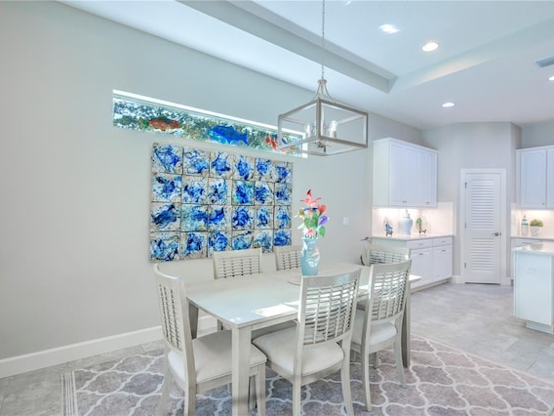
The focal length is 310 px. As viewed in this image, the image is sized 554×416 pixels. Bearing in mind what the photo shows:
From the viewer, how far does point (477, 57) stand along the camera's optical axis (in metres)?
3.47

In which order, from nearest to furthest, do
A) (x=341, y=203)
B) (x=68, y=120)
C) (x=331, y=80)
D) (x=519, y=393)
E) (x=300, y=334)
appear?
(x=300, y=334), (x=519, y=393), (x=68, y=120), (x=331, y=80), (x=341, y=203)

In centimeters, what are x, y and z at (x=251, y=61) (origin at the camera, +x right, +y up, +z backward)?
(-29, 167, -360)

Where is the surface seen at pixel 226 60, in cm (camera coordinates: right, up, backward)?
(-57, 168, -362)

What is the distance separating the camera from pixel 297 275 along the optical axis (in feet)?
8.98

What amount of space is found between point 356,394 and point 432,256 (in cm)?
372

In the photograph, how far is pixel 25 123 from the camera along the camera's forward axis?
2642mm

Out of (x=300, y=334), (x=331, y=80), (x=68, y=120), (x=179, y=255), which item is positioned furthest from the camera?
(x=331, y=80)

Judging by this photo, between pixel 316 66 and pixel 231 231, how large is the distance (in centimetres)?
216

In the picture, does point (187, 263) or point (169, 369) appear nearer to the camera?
point (169, 369)

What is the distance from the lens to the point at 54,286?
9.04 ft

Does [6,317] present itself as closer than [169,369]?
No

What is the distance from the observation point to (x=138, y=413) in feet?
6.83

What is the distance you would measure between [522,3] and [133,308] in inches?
181

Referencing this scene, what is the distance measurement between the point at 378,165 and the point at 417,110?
111 centimetres

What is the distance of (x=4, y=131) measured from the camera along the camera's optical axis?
8.41 feet

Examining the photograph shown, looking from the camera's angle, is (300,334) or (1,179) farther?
(1,179)

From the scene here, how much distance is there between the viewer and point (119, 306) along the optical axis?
10.0ft

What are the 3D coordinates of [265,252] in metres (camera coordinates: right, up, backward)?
(-0.14, -0.56, -3.97)

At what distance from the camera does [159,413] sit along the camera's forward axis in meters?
1.98

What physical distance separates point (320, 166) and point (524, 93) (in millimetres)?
3011

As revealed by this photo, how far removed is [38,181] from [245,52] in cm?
229

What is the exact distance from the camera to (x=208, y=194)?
3484 mm
